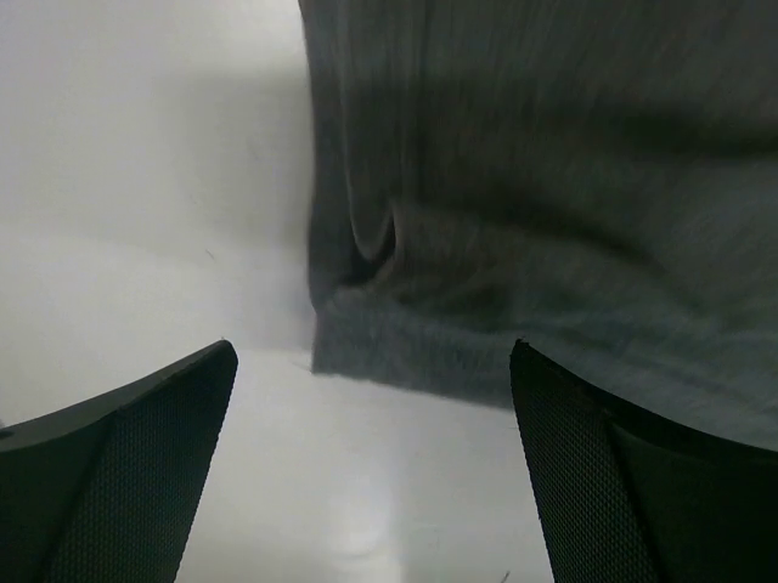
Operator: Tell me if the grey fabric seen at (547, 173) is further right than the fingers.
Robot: Yep
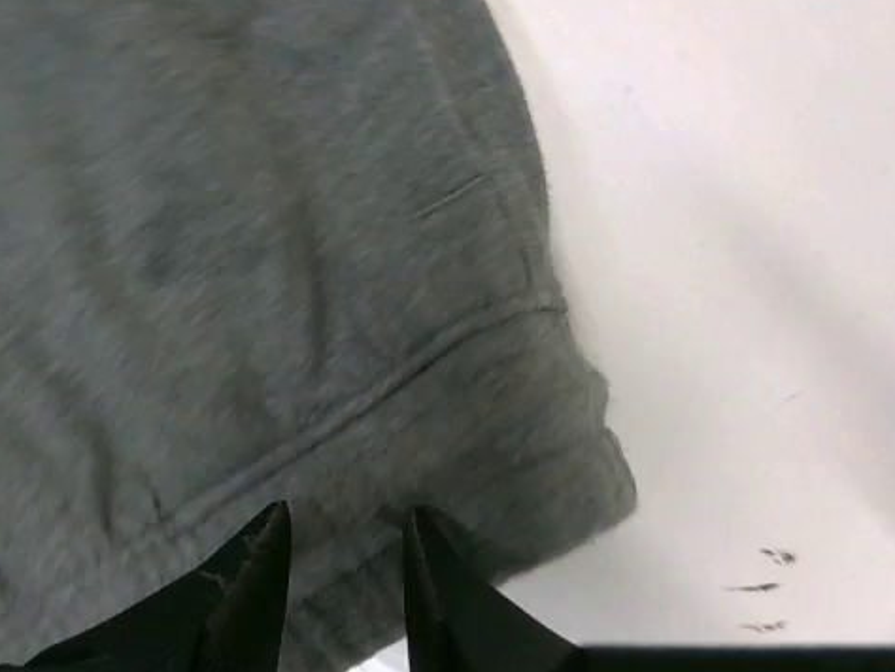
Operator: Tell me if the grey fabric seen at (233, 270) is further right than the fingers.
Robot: Nope
